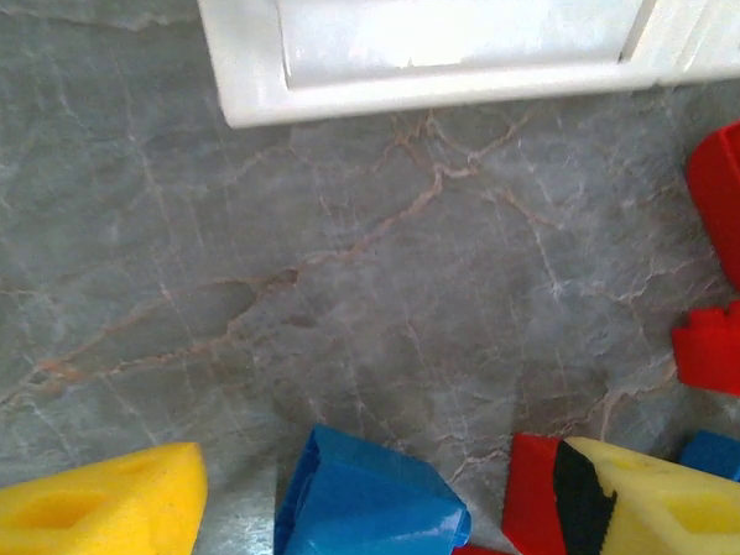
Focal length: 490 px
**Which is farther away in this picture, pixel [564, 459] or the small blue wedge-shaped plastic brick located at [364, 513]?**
the small blue wedge-shaped plastic brick located at [364, 513]

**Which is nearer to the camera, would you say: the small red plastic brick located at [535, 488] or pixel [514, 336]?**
the small red plastic brick located at [535, 488]

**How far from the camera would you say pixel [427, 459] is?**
0.148 meters

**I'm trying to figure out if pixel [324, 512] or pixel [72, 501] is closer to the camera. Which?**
pixel [72, 501]

